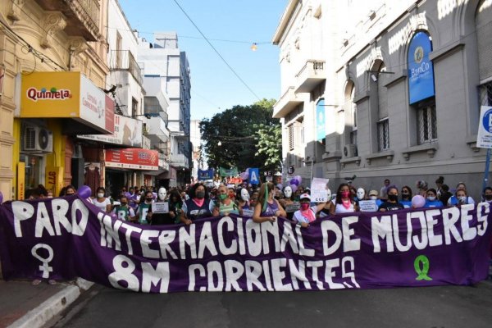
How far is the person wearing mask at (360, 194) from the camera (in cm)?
1009.4
